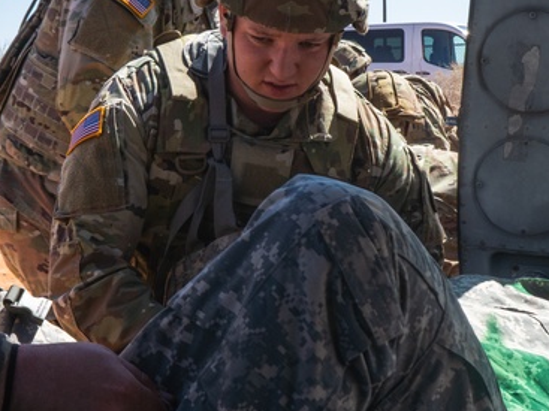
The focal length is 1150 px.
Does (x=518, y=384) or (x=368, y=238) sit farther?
(x=518, y=384)

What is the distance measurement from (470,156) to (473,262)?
376mm

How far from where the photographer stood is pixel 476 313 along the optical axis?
2661mm

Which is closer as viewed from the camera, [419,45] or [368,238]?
[368,238]

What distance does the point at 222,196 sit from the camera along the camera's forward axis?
3.08 meters

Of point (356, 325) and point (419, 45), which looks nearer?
point (356, 325)

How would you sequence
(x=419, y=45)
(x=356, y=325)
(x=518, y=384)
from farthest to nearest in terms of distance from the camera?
(x=419, y=45) > (x=518, y=384) > (x=356, y=325)

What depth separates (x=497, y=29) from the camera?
3.92 meters

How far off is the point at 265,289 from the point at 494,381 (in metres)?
0.47

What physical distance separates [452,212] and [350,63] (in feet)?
5.24

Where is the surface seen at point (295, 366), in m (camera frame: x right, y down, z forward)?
(0.03, 0.23, 1.62)

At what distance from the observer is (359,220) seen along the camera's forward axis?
66.8 inches

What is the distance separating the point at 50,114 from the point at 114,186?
5.12 ft

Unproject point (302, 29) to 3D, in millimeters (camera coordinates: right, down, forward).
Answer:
(69, -444, 2899)

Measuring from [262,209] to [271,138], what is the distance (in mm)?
1418

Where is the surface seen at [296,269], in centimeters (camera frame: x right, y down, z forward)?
(3, 9, 165)

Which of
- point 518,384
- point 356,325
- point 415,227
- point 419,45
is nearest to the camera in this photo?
point 356,325

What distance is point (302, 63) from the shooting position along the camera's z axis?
3.00 m

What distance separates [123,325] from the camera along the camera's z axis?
281 centimetres

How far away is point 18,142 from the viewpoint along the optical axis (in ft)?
14.8

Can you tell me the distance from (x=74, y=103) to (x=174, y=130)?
4.19 feet

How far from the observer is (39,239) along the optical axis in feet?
14.8

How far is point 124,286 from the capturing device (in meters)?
2.87
